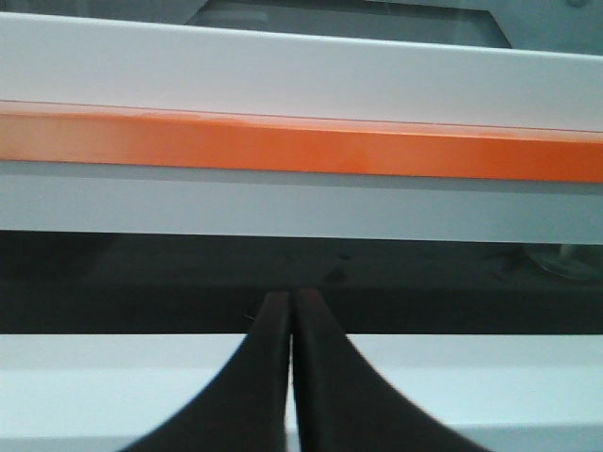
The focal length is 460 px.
Q1. Under 4.1 in from the camera, the spot at (193,83)? True or false?
A1. False

Q2. closer to camera: the spot at (79,125) or the spot at (307,282)?
A2. When the spot at (79,125) and the spot at (307,282) are compared by distance to the camera, the closer is the spot at (79,125).

Q3. Could you estimate how far the spot at (387,195) is from the camera? Round it.
A3. Looking through the camera, the spot at (387,195) is about 9 in away.

Q4. Compute the depth of the spot at (309,78) in camera coordinates. Round it.
A4. The camera sees the spot at (309,78) at a depth of 9 in.

Q5. More than 10 in between the camera and the spot at (28,159)? True or false?
A5. False

Q6. So how far away from us is the spot at (350,183) in this picture? Round it.
A6. From where the picture was taken, the spot at (350,183) is about 9 in away.

Q7. What is the Euclidean distance between the spot at (350,183) and the spot at (193,83)? Round it.
A7. A straight line from the spot at (350,183) to the spot at (193,83) would be 3 in long.

